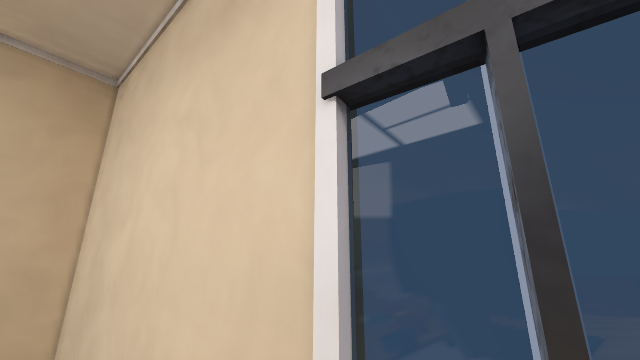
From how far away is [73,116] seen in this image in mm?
1660

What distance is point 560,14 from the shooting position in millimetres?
247

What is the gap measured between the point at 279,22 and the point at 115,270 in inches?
50.63

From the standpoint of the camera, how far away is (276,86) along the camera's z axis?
573mm

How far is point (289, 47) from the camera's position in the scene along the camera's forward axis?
57.1cm

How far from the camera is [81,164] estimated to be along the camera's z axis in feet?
5.452

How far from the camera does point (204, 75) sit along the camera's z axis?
86.1 cm

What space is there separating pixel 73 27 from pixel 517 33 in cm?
224.3

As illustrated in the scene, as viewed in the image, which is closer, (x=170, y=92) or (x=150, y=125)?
(x=170, y=92)

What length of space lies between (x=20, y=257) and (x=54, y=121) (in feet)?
2.992

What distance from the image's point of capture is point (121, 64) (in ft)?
5.613

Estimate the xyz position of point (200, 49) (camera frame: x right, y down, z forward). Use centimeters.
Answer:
(-49.9, -54.4, 93.8)

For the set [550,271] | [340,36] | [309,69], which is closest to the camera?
[550,271]

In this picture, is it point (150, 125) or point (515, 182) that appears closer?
point (515, 182)

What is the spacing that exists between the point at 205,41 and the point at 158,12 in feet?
2.378

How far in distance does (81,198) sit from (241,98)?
1834mm

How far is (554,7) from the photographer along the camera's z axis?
0.239m

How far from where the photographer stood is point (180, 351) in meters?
0.607

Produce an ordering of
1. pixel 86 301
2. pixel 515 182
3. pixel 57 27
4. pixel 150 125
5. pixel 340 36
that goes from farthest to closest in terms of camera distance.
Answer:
1. pixel 57 27
2. pixel 86 301
3. pixel 150 125
4. pixel 340 36
5. pixel 515 182

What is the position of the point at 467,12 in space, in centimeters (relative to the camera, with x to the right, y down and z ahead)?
(18.4, -20.9, 28.0)

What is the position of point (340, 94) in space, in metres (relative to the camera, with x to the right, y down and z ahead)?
(0.036, -0.149, 0.392)

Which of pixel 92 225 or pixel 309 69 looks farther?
pixel 92 225

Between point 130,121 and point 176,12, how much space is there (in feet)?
2.348
